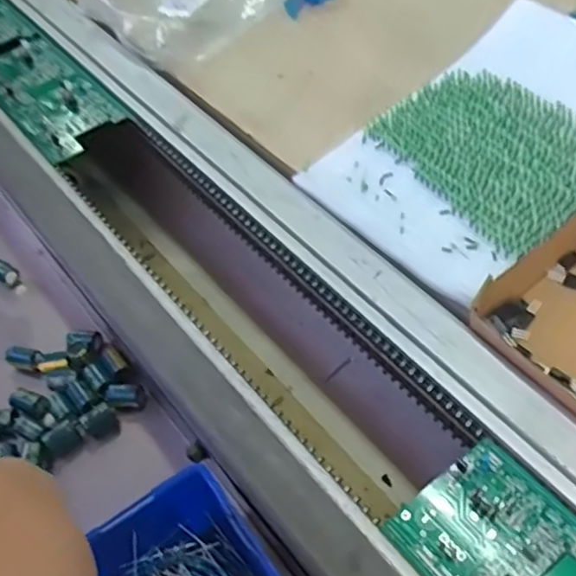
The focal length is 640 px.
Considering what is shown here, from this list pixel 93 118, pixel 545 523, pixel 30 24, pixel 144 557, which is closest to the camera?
pixel 545 523

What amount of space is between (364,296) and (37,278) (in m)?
0.355

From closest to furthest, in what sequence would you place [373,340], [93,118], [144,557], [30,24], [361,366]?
[144,557], [373,340], [361,366], [93,118], [30,24]

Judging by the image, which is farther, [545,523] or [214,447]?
[214,447]

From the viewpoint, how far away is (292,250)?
0.544 m

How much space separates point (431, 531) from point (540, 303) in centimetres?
19.9

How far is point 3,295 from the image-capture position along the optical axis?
0.649 meters

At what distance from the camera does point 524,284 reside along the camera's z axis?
485 mm

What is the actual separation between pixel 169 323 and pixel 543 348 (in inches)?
10.94

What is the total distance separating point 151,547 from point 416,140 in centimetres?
41.3

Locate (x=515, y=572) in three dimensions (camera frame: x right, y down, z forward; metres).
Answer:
(0.134, 0.168, 0.349)

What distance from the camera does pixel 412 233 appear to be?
523mm

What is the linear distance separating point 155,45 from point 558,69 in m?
0.418

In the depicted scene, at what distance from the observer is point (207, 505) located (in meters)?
0.440

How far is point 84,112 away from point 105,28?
135mm

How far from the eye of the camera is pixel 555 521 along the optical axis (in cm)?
36.5

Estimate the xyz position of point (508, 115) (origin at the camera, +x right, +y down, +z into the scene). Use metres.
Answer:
(0.200, -0.151, 0.592)

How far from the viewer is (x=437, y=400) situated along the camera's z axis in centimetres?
44.3

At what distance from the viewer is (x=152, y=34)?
2.492 ft

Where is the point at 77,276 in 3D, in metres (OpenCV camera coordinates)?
(-0.180, -0.006, 0.581)

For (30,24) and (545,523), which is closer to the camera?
(545,523)

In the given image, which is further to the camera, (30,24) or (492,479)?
(30,24)

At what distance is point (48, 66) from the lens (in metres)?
0.804
